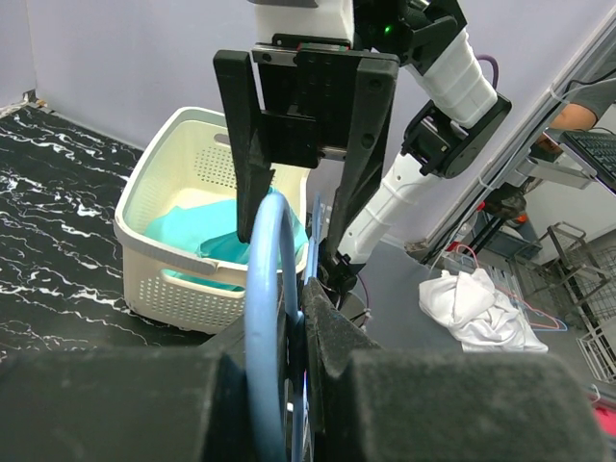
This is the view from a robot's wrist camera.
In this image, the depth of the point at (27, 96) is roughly 89 centimeters.
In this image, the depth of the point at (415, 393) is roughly 3 centimeters.
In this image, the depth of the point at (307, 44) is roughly 22 centimeters.
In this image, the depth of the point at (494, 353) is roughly 3 centimeters.
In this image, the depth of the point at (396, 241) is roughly 97 centimeters.
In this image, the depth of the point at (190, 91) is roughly 82 centimeters.
